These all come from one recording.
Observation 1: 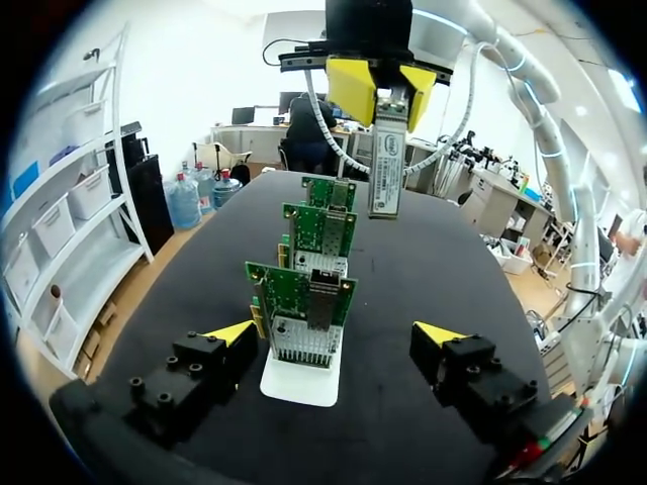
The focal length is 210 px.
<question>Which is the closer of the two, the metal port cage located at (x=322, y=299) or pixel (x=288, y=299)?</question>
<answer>The metal port cage located at (x=322, y=299) is nearer the lens.</answer>
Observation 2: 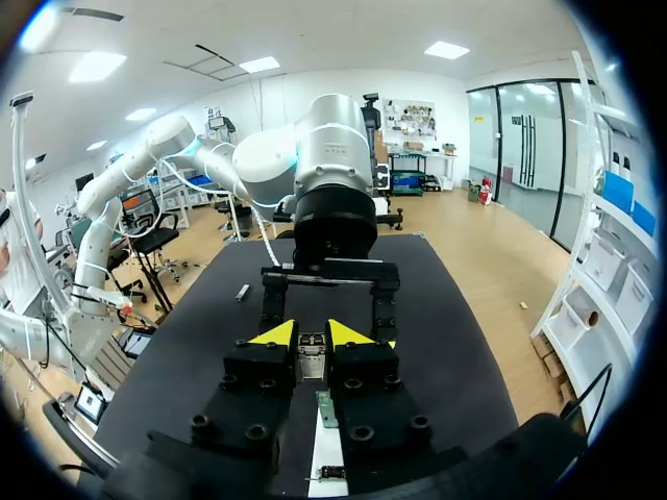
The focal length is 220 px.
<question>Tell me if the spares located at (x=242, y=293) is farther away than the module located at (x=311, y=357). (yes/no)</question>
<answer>Yes</answer>
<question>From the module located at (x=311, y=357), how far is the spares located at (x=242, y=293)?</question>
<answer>Roughly 0.425 metres.</answer>
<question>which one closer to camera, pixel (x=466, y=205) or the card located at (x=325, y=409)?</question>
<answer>the card located at (x=325, y=409)</answer>
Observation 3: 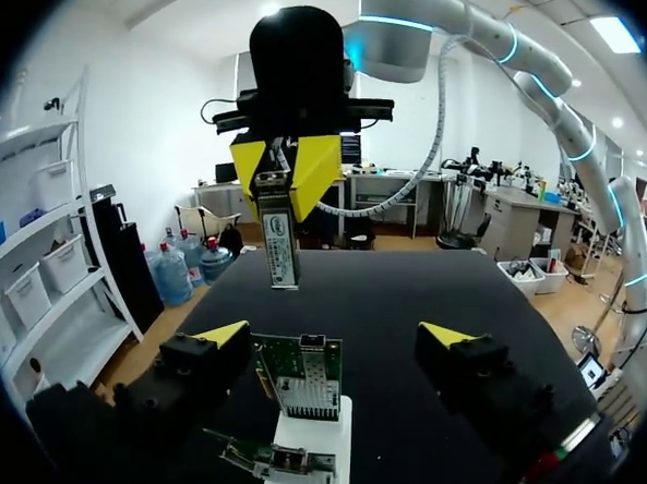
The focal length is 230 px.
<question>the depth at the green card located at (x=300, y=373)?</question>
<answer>Approximately 0.151 metres.</answer>
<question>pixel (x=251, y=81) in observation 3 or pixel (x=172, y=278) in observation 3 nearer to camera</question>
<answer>Going with pixel (x=172, y=278) in observation 3.</answer>
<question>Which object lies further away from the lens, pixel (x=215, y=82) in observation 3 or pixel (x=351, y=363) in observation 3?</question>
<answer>Pixel (x=215, y=82) in observation 3 is the farther one.</answer>
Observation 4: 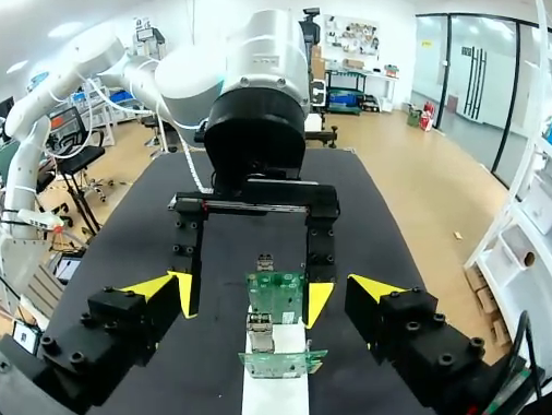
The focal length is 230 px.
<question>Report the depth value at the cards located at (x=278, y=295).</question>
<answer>It's 0.225 metres away.</answer>
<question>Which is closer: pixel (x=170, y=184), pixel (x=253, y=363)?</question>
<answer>The nearer one is pixel (x=253, y=363).</answer>
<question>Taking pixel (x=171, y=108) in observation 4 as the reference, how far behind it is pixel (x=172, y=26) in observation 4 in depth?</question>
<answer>By about 2.339 metres.</answer>
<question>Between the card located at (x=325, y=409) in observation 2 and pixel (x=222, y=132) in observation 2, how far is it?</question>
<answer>They're about 4.304 metres apart.</answer>
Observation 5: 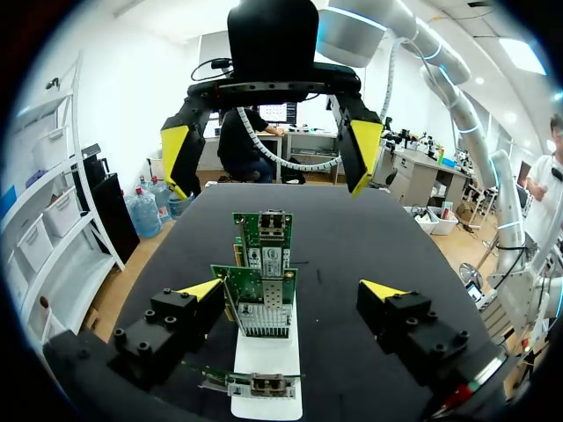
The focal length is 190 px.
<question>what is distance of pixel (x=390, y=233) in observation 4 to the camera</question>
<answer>I'd say 0.435 metres.</answer>
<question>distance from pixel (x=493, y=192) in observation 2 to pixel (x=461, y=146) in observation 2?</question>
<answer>It's about 1.120 metres.</answer>
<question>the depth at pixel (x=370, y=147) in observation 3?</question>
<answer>Maybe 2.616 metres.</answer>
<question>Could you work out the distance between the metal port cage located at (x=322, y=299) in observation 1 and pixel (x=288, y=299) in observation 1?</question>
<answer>0.032 metres</answer>
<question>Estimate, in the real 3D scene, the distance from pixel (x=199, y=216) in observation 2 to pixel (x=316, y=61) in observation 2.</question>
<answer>I'd say 3.489 metres.</answer>
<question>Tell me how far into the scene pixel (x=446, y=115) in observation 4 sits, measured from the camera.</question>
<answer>Roughly 3.085 metres.</answer>
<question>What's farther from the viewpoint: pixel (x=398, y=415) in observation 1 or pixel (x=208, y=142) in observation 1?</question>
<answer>The farther one is pixel (x=208, y=142) in observation 1.</answer>
